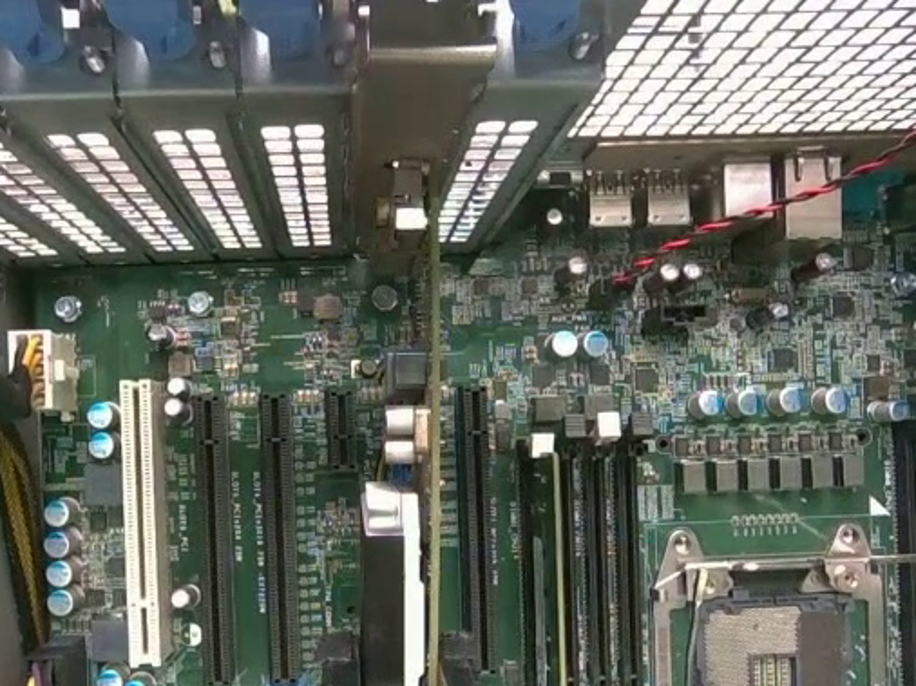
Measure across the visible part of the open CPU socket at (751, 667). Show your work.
Physical size ≈ 7.6 cm
Endpoints: (657, 671), (885, 663)
Size in the image = sqrt((885 - 657)^2 + (671 - 663)^2) = 228 px
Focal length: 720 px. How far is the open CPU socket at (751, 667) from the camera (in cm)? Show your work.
Distance = focal length * physical size / size in the image = 720 * 7.6 / 228 = 24.0 cm
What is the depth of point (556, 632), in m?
0.226
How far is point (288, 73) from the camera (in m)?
0.118
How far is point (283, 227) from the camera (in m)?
0.195
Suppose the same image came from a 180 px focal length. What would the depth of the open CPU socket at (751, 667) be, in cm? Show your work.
Distance = focal length * physical size / size in the image = 180 * 7.6 / 228 = 6.0 cm
